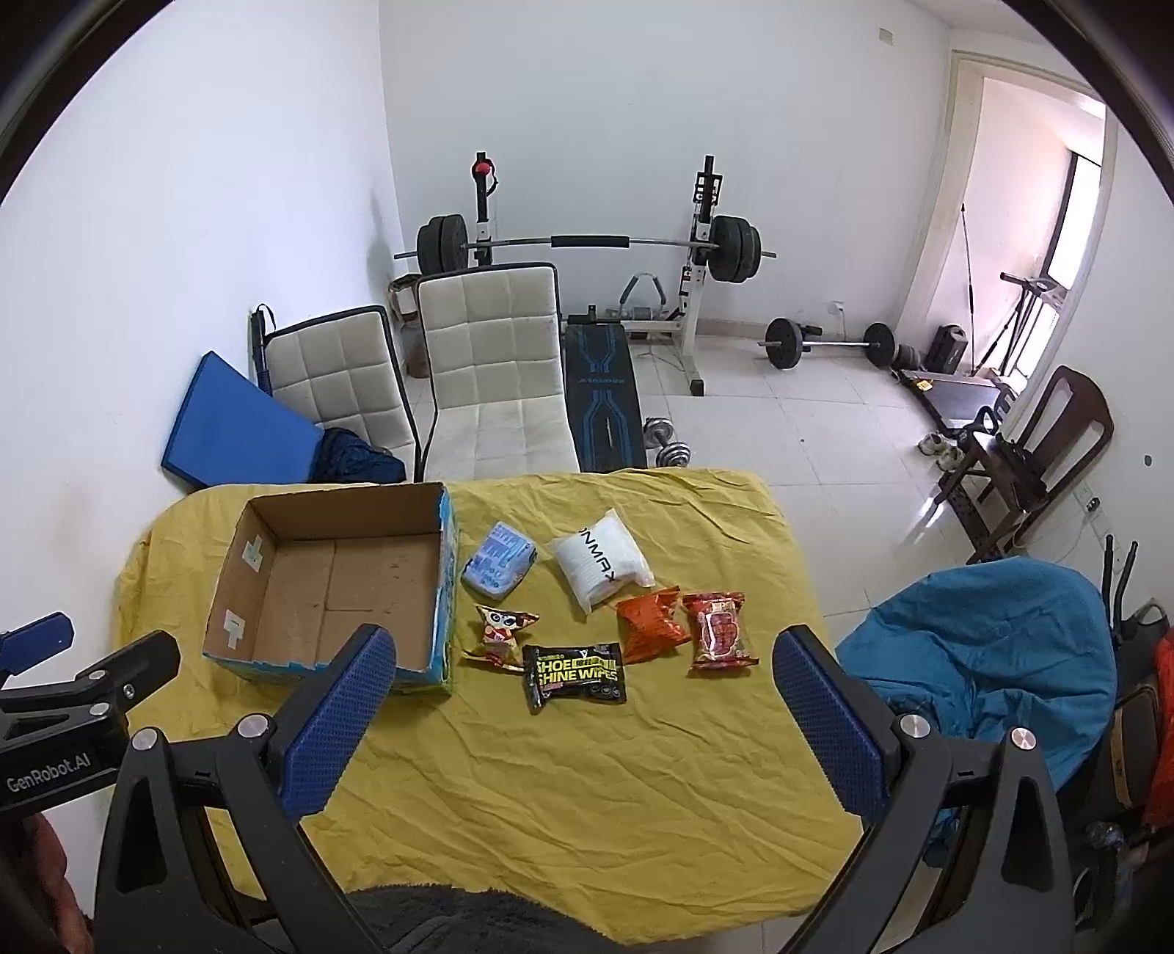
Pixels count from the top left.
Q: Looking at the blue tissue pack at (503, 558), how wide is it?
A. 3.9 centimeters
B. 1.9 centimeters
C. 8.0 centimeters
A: C
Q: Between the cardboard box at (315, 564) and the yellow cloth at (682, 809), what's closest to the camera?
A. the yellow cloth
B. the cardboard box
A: A
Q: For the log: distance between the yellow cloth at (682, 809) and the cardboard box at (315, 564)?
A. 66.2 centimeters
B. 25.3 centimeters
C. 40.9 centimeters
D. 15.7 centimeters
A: A
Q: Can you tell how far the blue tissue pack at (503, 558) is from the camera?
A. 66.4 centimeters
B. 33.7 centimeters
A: A
